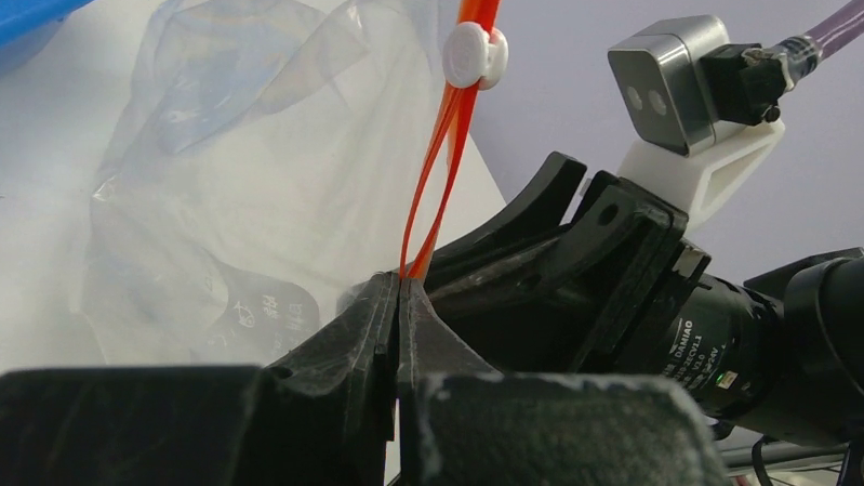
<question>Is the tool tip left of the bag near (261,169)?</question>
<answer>no</answer>
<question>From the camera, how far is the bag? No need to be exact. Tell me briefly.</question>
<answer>About 43 centimeters from the camera.</answer>
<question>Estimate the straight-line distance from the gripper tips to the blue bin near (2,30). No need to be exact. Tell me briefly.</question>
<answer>That's about 21 centimeters.</answer>
